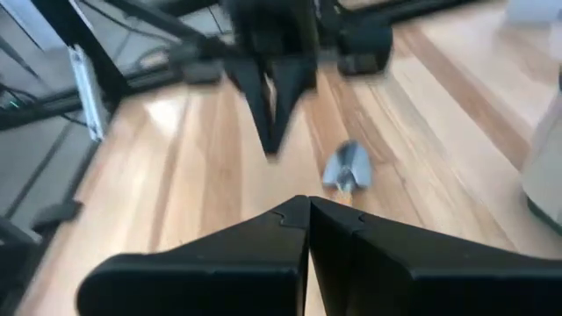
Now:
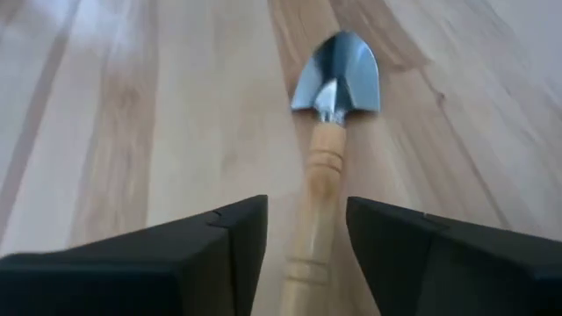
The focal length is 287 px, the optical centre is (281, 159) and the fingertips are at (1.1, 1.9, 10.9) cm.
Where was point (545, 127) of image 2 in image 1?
[457, 199]
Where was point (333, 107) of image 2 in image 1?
[345, 182]
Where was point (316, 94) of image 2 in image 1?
[337, 175]
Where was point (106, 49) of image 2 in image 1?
[207, 147]
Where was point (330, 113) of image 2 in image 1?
[344, 186]
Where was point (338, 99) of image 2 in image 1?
[347, 179]
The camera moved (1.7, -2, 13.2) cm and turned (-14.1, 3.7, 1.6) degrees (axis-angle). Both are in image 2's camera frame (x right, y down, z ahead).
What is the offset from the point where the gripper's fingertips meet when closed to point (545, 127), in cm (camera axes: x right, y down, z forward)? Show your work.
In image 1: (457, 199)
Lens distortion: small
With the camera's turn undone = (457, 199) rotated by (14.1, -3.7, -1.6) degrees = (432, 123)
Shift in x = 432 - 545 = -113 px
Pixels from centre = 432 - 281 = 151 px
Depth = (focal length * move right - pixels from centre * move ahead) / shift = (287 * 1.7 - 151 * 13.2) / (-113) = (487.9 - 1993.2) / (-113) = -1505.3 / (-113) = 13.3 cm
Right of the camera ≈ 12.4 cm
Down from the camera ≈ -1.5 cm
From the fingertips = (right, down, depth) - fingertips = (12.4, -1.5, 13.3) - (1.1, 1.9, 10.9) = (11.3, -3.4, 2.4) cm
Between the fingers? no
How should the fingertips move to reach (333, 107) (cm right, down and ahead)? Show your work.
In image 1: (345, 182)
Lens distortion: small
With the camera's turn undone = (345, 182) rotated by (14.1, -3.7, -1.6) degrees = (326, 109)
Shift in x = 326 - 333 = -7 px, too small to triangulate
Estimated depth ≈ 14.8 cm
Right of the camera = (x - centre x) * depth / focal length = (333 - 281) * 14.8 / 287 = 2.7 cm
Down from the camera = (y - centre y) * depth / focal length = (107 - 159) * 14.8 / 287 = -2.7 cm
From the fingertips = (right, down, depth) - fingertips = (2.7, -2.7, 14.8) - (1.1, 1.9, 10.9) = (1.6, -4.6, 3.9) cm
Between the fingers? no
